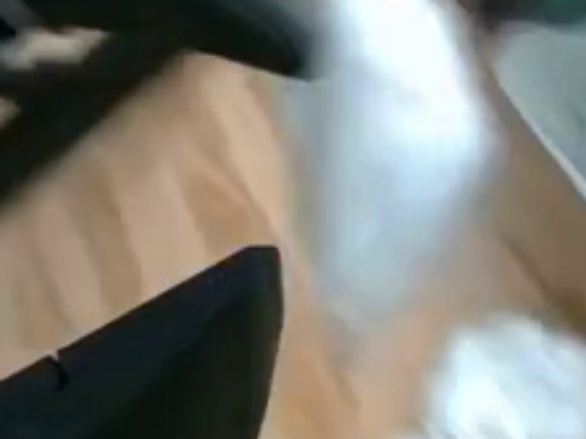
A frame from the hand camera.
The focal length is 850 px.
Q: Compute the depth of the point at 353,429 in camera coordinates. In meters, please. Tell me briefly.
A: Depth: 0.409 m.
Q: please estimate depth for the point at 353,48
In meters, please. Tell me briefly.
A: About 0.198 m from the camera.
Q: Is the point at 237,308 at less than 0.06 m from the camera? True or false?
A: False.
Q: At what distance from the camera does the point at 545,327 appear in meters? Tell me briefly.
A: Depth: 0.354 m.
